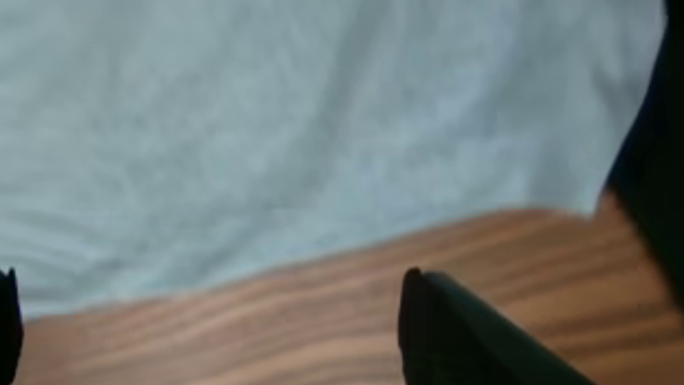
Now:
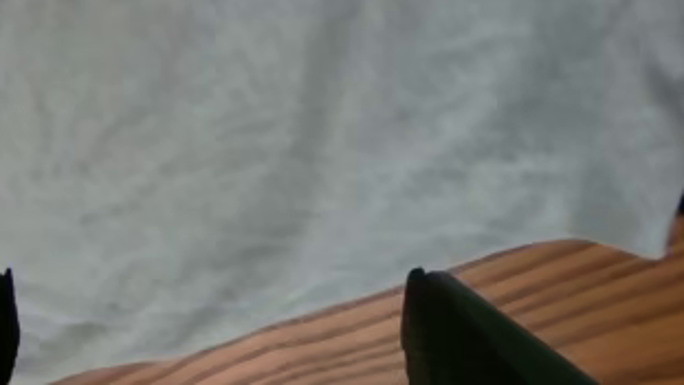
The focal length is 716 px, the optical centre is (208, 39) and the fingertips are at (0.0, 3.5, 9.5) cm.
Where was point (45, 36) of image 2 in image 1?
[127, 7]
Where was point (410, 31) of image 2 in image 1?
[425, 30]
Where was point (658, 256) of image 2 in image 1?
[591, 219]
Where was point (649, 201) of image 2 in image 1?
[587, 172]
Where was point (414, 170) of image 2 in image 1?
[413, 142]
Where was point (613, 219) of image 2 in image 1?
[560, 184]
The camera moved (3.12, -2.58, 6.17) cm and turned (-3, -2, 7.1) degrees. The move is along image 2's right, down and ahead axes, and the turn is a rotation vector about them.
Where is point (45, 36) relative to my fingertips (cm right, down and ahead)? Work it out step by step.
In image 1: (127, 7)
Lens distortion: small
Without the rotation = (127, 7) rotated by (3, 2, -7.1) degrees = (146, -22)
Parallax in x = 146 - 45 = 101 px
Pixels from centre = 146 - 208 = -62 px
Depth = (focal length · move right - pixels from centre · move ahead) / parallax = (716 · 3.12 - (-62) · 6.17) / 101 = (2233.92 - (-382.54)) / 101 = 2616.46 / 101 = 25.9 cm
Right of the camera = (x - centre x) · depth / focal length = (45 - 208) · 25.9 / 716 = -5.9 cm
Down from the camera = (y - centre y) · depth / focal length = (36 - 39) · 25.9 / 716 = -0.1 cm
From the fingertips = (right, down, depth) - fingertips = (-5.9, -0.1, 25.9) - (0.0, 3.5, 9.5) = (-5.9, -3.6, 16.4) cm
Between the fingers? no
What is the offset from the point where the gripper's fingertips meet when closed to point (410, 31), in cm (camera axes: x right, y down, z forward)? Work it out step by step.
In image 1: (425, 30)
Lens distortion: small
Without the rotation = (425, 30) rotated by (3, 2, -7.1) degrees = (448, -37)
Parallax in y = -37 - 31 = -68 px
Pixels from centre = -37 - 39 = -76 px
Depth = (focal length · move down - pixels from centre · move ahead) / parallax = (716 · (-2.58) - (-76) · 6.17) / (-68) = (-1847.28 - (-468.92)) / (-68) = -1378.36 / (-68) = 20.3 cm
Right of the camera = (x - centre x) · depth / focal length = (410 - 208) · 20.3 / 716 = 5.7 cm
Down from the camera = (y - centre y) · depth / focal length = (31 - 39) · 20.3 / 716 = -0.2 cm
From the fingertips = (right, down, depth) - fingertips = (5.7, -0.2, 20.3) - (0.0, 3.5, 9.5) = (5.7, -3.7, 10.8) cm
Between the fingers? no
